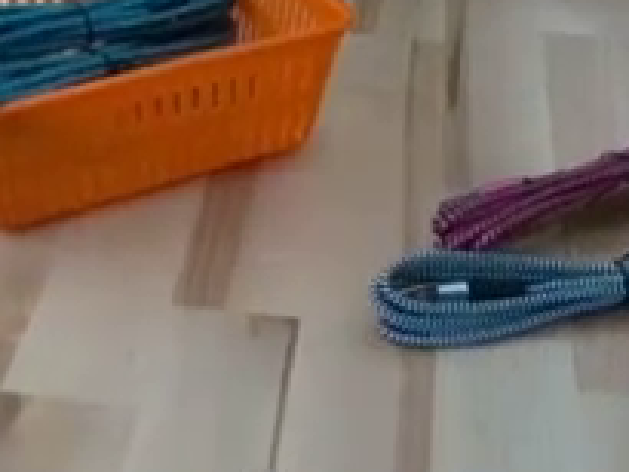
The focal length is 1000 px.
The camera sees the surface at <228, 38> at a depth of 41 centimeters.
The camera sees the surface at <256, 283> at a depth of 34 centimeters.
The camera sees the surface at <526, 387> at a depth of 30 centimeters.
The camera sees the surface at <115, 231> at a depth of 36 centimeters.
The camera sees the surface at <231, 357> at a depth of 31 centimeters.
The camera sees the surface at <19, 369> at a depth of 30 centimeters.
